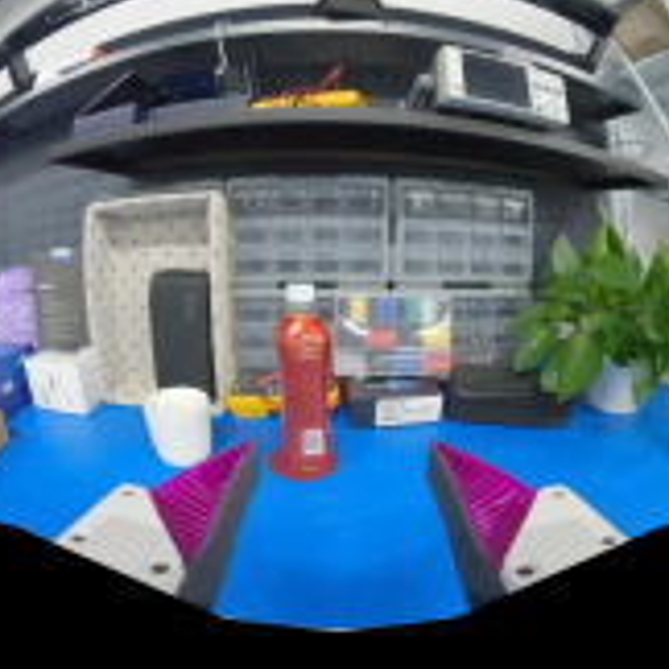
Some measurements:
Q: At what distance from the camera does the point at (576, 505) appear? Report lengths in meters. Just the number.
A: 0.078
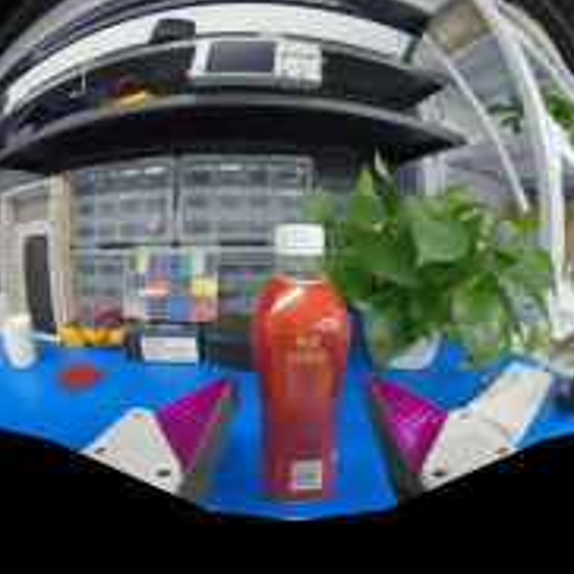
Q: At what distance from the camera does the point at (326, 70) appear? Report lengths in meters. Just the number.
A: 0.551
